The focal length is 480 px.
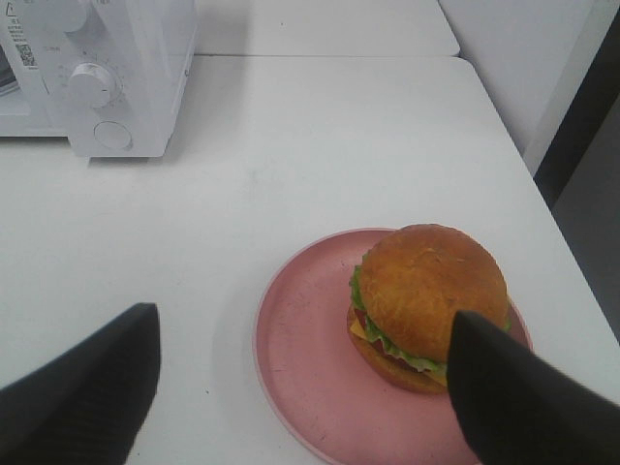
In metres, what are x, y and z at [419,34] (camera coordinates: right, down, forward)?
(0.169, -0.279, 0.752)

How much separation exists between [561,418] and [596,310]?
40.1 cm

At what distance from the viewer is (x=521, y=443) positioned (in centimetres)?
8.9

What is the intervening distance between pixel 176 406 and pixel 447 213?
0.308m

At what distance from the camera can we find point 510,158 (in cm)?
55.5

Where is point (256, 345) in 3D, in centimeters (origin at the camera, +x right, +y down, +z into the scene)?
(-4.0, 9.7, 35.9)

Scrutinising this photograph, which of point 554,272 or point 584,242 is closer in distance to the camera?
point 554,272

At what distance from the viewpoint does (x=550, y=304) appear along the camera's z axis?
421 millimetres

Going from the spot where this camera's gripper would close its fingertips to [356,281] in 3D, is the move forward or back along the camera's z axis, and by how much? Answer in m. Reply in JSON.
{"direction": "forward", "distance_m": 0.235}

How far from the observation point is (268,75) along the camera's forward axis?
0.665 metres

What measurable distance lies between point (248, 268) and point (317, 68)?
35.5cm

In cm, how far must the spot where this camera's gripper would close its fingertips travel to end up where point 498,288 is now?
23.8

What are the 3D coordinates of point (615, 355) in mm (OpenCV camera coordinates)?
(243, 112, 390)

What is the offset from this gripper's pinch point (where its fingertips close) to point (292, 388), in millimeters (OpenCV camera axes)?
(-14, 97, 237)

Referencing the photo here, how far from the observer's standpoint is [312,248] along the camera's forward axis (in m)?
0.417

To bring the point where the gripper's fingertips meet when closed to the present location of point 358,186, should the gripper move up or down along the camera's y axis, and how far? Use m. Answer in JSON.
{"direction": "up", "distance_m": 0.062}

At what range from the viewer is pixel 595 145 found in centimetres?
64.4

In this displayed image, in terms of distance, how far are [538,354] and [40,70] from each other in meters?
0.491

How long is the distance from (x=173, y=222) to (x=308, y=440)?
0.246m

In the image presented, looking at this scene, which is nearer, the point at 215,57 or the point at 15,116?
the point at 15,116

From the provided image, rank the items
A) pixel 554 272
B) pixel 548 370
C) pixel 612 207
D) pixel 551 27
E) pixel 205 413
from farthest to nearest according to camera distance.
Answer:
pixel 612 207, pixel 551 27, pixel 554 272, pixel 205 413, pixel 548 370

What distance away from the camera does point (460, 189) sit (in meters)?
0.518

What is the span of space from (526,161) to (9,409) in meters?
0.626

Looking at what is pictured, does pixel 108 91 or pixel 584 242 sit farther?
pixel 584 242

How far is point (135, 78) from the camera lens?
0.453m

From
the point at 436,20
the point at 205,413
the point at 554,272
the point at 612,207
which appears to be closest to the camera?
the point at 205,413

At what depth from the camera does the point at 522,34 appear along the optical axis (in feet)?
1.915
